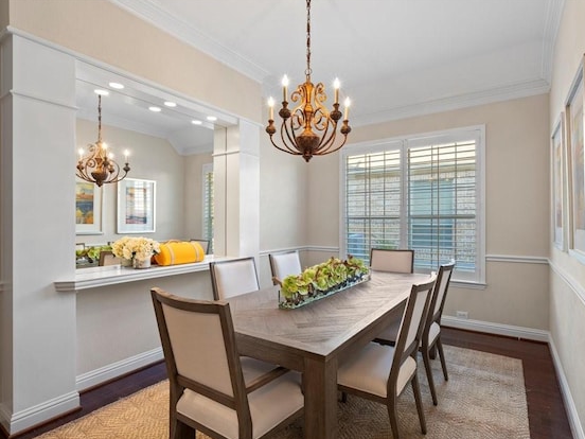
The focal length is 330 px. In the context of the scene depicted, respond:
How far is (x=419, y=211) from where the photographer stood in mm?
4247

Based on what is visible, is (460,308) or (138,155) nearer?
(460,308)

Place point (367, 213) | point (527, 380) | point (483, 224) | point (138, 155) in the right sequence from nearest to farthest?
point (527, 380) < point (483, 224) < point (367, 213) < point (138, 155)

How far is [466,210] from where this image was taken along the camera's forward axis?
12.9 ft

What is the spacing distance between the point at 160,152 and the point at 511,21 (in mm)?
5370

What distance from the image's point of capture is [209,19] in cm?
302

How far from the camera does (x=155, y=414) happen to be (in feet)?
7.57

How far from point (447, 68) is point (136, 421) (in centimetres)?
457

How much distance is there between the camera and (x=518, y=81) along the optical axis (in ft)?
11.6

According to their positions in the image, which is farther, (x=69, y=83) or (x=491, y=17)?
(x=491, y=17)

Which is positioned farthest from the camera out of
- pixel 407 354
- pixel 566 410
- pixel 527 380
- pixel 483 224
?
pixel 483 224

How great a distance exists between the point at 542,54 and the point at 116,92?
4084 millimetres

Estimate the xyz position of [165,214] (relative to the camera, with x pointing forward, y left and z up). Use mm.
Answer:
(6079, 2268, 85)

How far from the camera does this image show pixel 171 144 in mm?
6260

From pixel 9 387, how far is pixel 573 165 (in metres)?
3.85

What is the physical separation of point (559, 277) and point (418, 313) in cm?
180

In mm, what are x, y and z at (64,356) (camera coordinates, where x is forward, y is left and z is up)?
(2350, 1568, -946)

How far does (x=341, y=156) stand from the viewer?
4.92 meters

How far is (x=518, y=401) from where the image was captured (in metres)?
2.34

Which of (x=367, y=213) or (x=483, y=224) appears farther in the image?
(x=367, y=213)

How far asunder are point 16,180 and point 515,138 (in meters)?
4.52

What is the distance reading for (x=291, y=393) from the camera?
5.33 feet

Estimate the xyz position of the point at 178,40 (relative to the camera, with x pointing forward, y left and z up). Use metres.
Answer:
(3.11, 1.04, 1.64)
